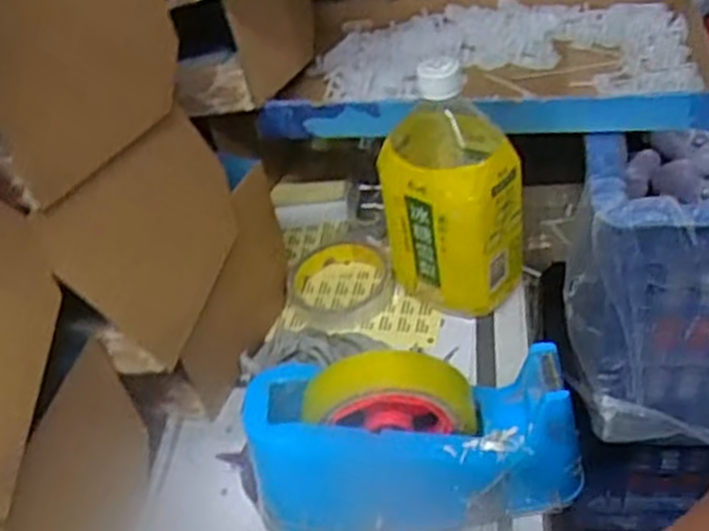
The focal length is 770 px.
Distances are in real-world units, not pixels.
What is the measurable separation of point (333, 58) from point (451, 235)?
9.66 inches

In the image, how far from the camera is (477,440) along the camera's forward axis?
0.449 m

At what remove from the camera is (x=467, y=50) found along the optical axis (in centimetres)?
70.0

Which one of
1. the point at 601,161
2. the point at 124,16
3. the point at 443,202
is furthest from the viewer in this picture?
the point at 601,161

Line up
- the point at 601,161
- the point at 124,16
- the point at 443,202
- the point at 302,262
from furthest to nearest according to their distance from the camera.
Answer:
1. the point at 302,262
2. the point at 601,161
3. the point at 443,202
4. the point at 124,16

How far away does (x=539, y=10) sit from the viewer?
72.4 cm

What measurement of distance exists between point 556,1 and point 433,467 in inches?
18.74

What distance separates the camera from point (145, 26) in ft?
1.586

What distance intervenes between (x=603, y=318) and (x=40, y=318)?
41.3cm

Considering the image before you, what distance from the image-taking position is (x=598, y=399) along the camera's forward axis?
0.636m

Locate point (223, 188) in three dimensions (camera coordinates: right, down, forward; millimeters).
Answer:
(-94, -56, 572)

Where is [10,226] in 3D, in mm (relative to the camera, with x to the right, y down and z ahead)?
(-177, -20, 416)

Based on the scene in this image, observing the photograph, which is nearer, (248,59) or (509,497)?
(509,497)

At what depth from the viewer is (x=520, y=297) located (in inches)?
23.40

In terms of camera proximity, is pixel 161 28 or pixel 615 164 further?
pixel 615 164

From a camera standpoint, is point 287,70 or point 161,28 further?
point 287,70

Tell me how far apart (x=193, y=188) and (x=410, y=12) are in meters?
0.321

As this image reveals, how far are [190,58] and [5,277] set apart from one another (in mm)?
280

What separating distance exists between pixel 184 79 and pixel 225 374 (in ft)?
0.770

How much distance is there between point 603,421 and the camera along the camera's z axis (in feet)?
2.091

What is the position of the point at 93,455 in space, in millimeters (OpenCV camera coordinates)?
(-164, 120, 498)

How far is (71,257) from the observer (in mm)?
451

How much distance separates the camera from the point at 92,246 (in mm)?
470
